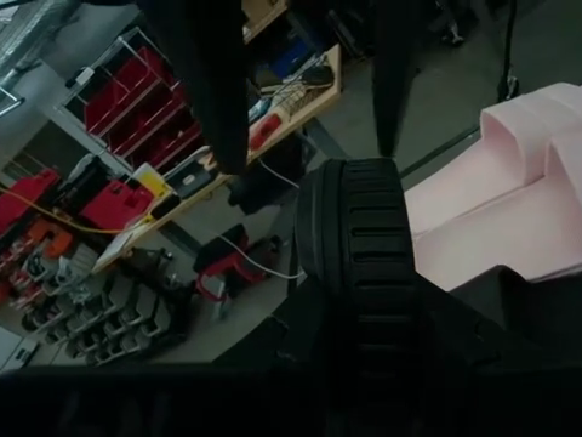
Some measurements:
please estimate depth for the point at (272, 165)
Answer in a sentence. The distance between the lens and the point at (272, 165) is 8.3 feet.
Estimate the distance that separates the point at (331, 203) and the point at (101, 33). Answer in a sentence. The vector from the point at (331, 203) to the point at (101, 33) has a length of 19.3 feet.
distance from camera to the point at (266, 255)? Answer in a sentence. From the viewpoint of this photo, the point at (266, 255) is 9.4 feet away.
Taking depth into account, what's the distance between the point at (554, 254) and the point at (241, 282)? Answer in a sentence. The 3D distance between the point at (554, 254) and the point at (241, 282) comes to 9.0 feet.
